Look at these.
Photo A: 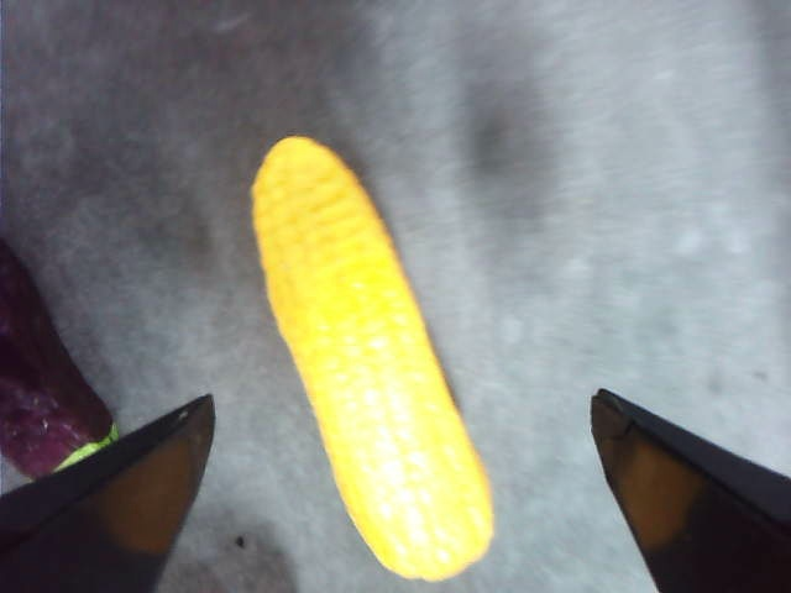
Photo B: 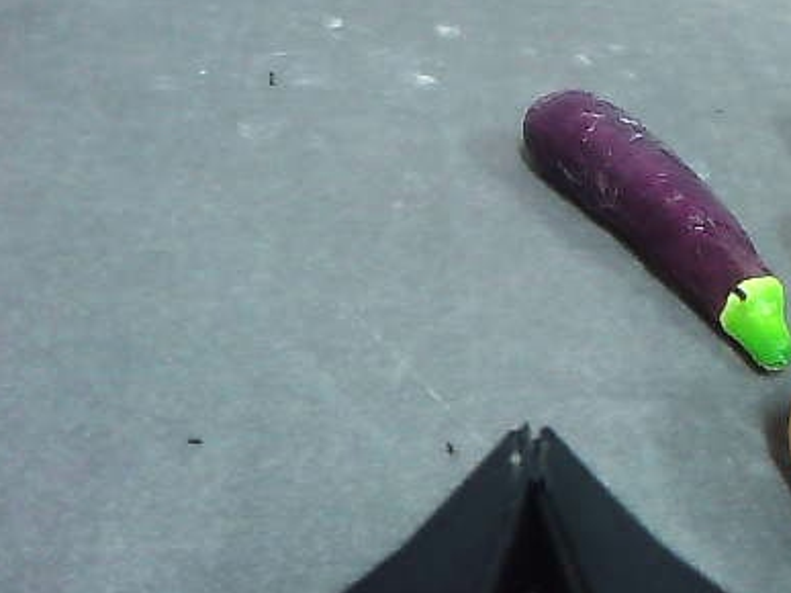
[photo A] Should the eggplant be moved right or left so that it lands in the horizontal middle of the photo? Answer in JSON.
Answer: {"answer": "right"}
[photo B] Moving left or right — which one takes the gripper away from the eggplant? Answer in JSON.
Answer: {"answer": "left"}
